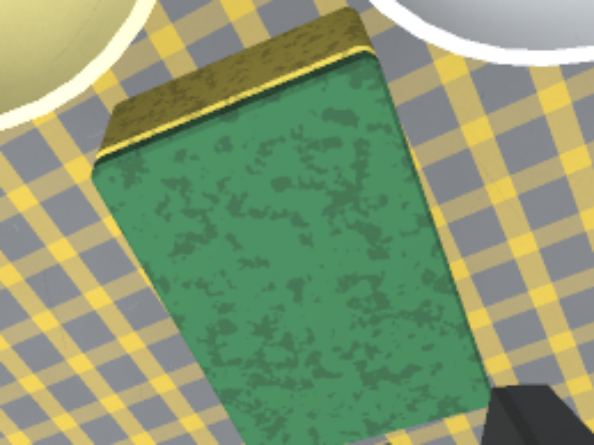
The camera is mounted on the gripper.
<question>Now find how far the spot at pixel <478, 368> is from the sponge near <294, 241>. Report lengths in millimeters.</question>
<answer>54</answer>
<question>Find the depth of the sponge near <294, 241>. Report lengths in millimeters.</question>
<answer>165</answer>
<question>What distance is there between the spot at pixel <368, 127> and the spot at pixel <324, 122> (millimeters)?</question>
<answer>8</answer>
